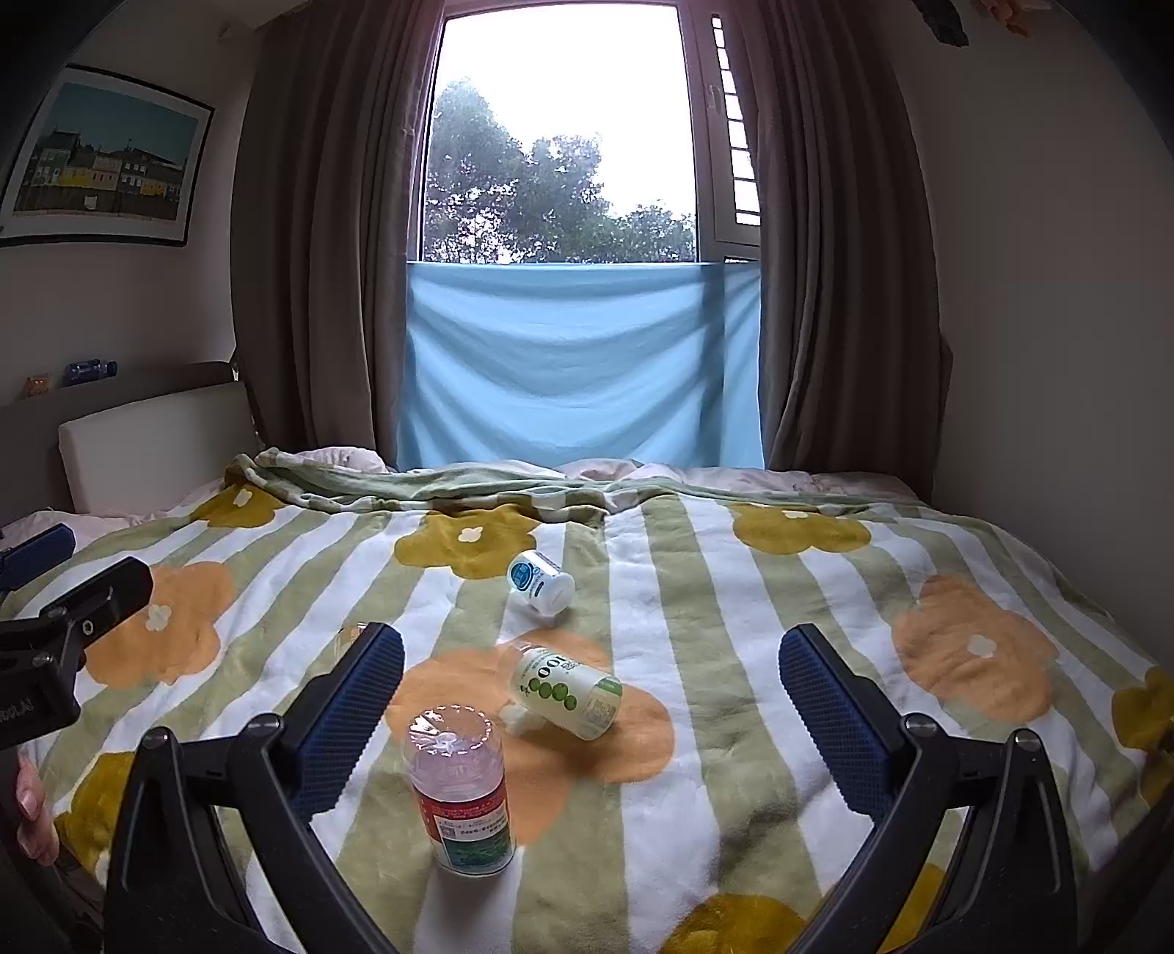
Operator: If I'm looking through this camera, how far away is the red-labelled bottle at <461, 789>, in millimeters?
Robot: 215 mm
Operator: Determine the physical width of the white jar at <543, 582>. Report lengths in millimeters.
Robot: 57 mm
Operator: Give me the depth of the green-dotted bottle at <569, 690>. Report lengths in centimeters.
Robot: 35.5 cm
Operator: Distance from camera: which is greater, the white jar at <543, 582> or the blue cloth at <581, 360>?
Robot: The blue cloth
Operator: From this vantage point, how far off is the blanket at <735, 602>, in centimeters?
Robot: 55.5 cm
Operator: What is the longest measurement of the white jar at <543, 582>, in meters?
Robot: 0.094 m
